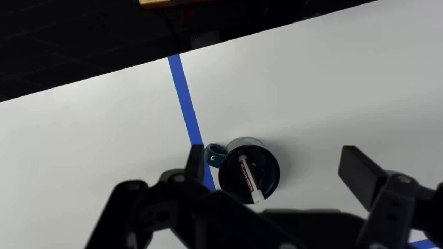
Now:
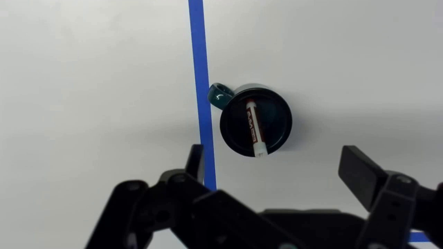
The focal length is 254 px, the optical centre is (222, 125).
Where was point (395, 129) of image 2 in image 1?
[372, 153]
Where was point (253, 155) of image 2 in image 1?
[252, 202]
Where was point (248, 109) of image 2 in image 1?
[241, 162]
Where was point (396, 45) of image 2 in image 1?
[351, 85]
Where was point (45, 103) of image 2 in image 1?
[63, 188]
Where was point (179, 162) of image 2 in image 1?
hidden
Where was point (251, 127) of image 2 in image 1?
[246, 178]
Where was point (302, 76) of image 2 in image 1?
[281, 124]
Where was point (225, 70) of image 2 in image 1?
[215, 131]
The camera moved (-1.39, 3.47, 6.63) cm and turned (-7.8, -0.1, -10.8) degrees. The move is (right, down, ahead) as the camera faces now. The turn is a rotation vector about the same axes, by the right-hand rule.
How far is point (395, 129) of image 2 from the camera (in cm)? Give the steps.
Same point in image 1: (372, 153)
Lens distortion: small
With the camera's turn undone = (372, 153) rotated by (7.8, 0.1, 10.8) degrees = (366, 146)
Shift in x = 366 - 395 = -29 px
Pixels from centre = 366 - 222 = 144 px
Depth = (focal length * move right - pixels from centre * move ahead) / shift = (254 * (-1.39) - 144 * 6.63) / (-29) = (-353.06 - 954.72) / (-29) = -1307.78 / (-29) = 45.1 cm
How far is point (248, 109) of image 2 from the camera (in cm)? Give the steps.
Same point in image 1: (241, 162)
Lens distortion: small
With the camera's turn undone = (241, 162) rotated by (7.8, 0.1, 10.8) degrees = (237, 130)
Shift in y = 130 - 109 = 21 px
Pixels from centre = 130 - 125 = 5 px
Depth = (focal length * move down - pixels from centre * move ahead) / shift = (254 * 3.47 - 5 * 6.63) / 21 = (881.38 - 33.15) / 21 = 848.23 / 21 = 40.4 cm
